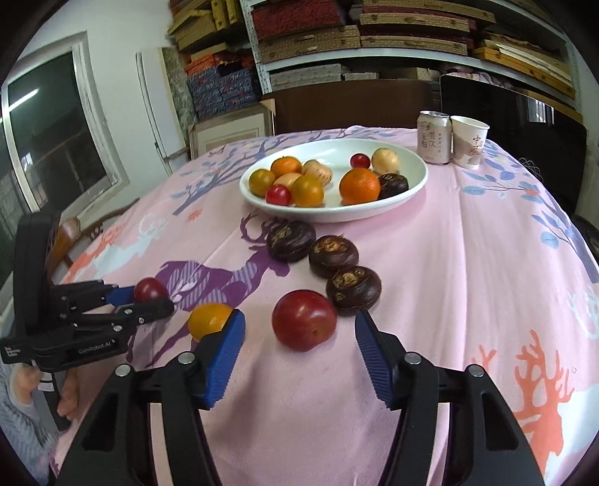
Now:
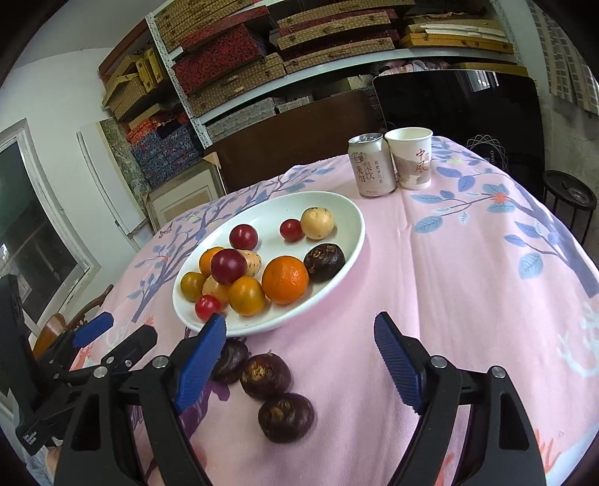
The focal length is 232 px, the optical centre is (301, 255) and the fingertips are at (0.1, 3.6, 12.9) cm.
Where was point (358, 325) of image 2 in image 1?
[416, 236]
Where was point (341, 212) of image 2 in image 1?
[406, 160]
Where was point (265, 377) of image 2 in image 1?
[339, 250]
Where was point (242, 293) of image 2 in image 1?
[314, 191]
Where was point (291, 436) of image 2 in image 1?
[358, 303]
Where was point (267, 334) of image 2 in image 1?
[336, 224]
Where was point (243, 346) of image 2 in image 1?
[312, 229]
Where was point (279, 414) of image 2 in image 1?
[353, 279]
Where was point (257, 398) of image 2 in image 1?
[321, 274]
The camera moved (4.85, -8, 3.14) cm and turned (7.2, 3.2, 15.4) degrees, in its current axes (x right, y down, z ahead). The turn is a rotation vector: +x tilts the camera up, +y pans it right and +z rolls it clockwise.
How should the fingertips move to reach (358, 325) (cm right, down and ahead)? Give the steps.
Match in image 1: (416, 236)
Lens distortion: too large to triangulate
Estimated depth ≈ 18.6 cm
Right of the camera ≈ 4.9 cm
Down from the camera ≈ 5.9 cm
Offset = (right, down, depth) - fingertips = (4.9, 5.9, 18.6) - (0.1, 3.6, 12.9) = (4.8, 2.3, 5.7) cm
If I closed now, would that point be between the fingertips? no
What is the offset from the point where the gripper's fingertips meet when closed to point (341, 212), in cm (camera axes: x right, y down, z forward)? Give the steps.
Match in image 1: (406, 160)
Lens distortion: too large to triangulate
Estimated depth ≈ 29.1 cm
Right of the camera ≈ 5.2 cm
Down from the camera ≈ -5.5 cm
Offset = (right, down, depth) - fingertips = (5.2, -5.5, 29.1) - (0.1, 3.6, 12.9) = (5.1, -9.1, 16.2) cm
If I closed now, would that point be between the fingertips? no
